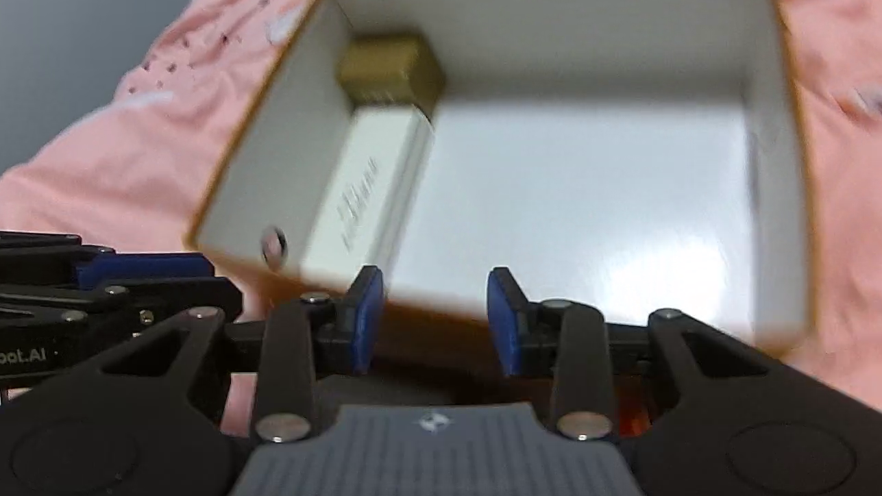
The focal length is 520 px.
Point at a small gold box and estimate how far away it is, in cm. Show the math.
Pixel: (381, 68)
Endpoints: (340, 62), (444, 79)
Span in the image = sqrt((444 - 340)^2 + (79 - 62)^2) = 105 px
Real span: about 7.5 cm
Depth = focal length * real span / span in the image = 520 * 7.5 / 105 = 37.1 cm
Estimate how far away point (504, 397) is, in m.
0.242
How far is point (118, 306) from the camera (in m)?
0.127
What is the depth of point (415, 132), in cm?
34.4
